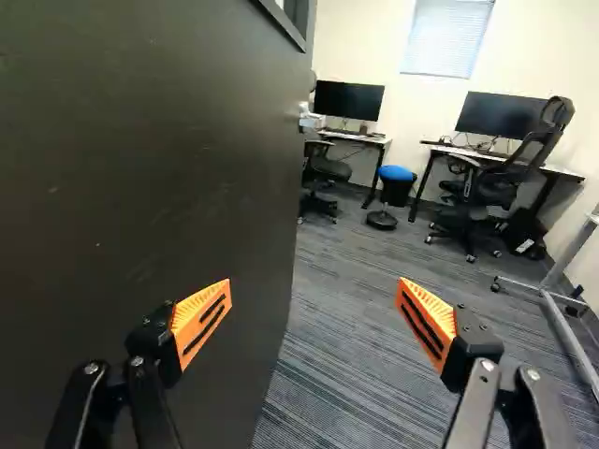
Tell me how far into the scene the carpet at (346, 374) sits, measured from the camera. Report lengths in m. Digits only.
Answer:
1.00
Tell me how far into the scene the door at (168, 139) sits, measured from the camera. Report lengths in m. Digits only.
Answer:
0.20
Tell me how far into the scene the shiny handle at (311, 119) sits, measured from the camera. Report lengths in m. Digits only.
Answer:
0.63
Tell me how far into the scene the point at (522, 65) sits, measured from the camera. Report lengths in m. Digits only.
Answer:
2.01
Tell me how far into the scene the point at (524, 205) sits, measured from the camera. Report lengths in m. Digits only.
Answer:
2.41
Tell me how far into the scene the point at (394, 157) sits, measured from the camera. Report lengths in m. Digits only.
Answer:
2.81
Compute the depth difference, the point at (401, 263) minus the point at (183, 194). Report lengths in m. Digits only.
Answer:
1.55
